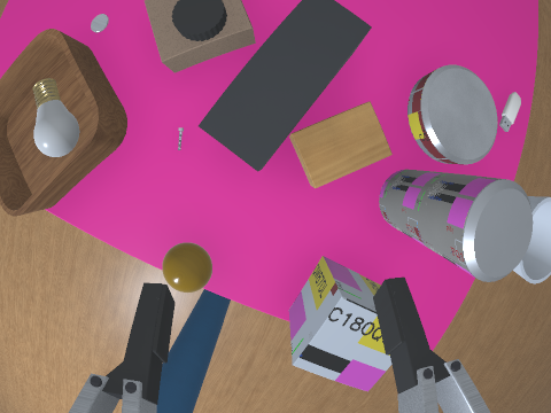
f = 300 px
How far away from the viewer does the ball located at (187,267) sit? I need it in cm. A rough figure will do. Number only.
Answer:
22
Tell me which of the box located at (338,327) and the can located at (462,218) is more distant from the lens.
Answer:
box
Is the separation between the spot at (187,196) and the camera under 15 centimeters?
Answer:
No
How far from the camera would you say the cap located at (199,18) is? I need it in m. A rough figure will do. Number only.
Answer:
0.18
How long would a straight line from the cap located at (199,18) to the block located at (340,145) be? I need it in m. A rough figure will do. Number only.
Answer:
0.14
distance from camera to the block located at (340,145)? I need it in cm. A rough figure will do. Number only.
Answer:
21
